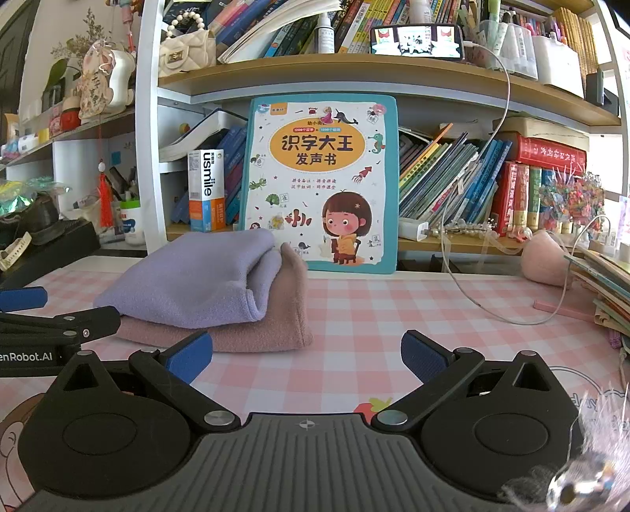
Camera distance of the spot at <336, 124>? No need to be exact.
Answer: approx. 0.42 metres
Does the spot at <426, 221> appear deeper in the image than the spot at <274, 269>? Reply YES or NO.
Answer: YES
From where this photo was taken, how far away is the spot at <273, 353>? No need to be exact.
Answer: approx. 0.24 metres
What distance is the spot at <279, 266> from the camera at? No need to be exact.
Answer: approx. 0.31 metres
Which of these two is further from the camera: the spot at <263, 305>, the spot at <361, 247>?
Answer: the spot at <361, 247>
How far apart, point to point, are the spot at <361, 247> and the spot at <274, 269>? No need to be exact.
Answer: approx. 0.17 metres
